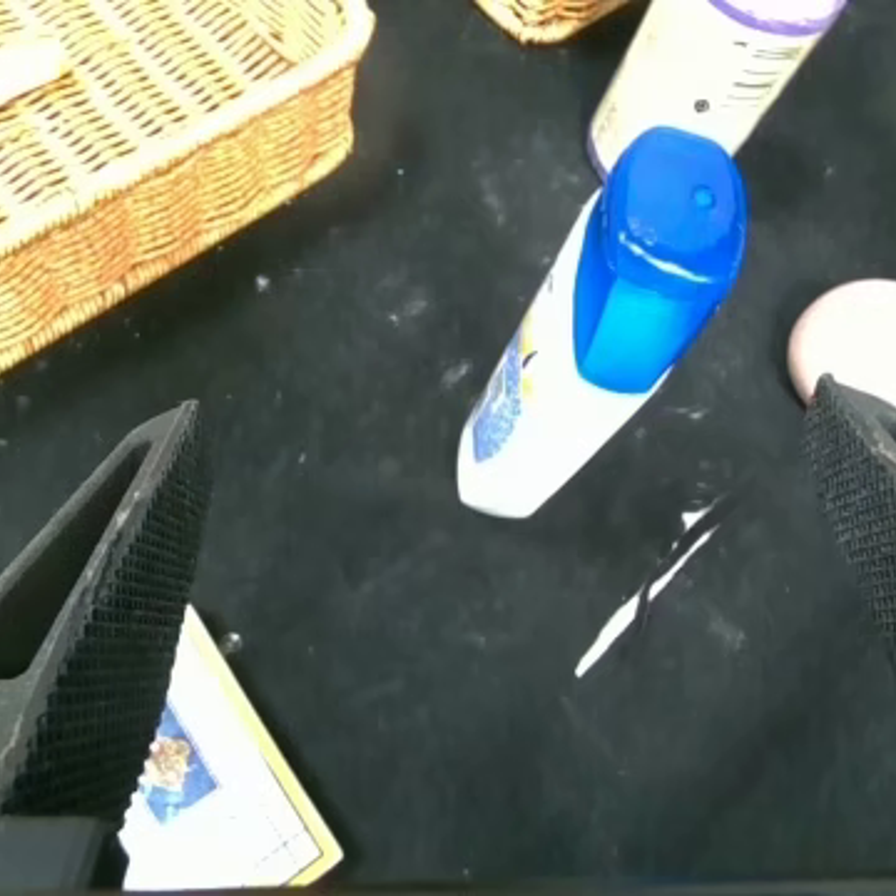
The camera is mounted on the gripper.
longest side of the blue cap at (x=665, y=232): 2.4 in
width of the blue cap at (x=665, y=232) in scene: 1.4 in
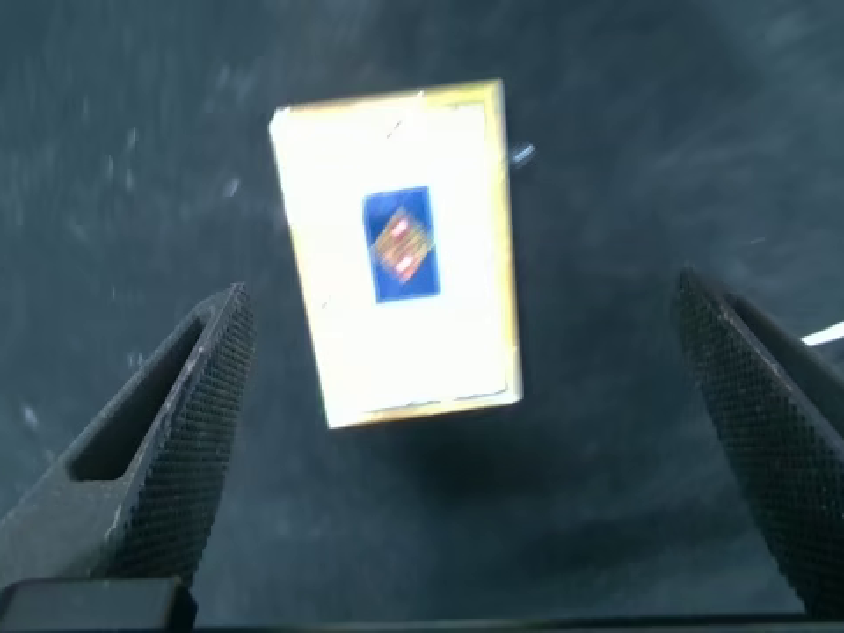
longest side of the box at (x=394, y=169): 3.8 in
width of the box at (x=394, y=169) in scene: 2.5 in
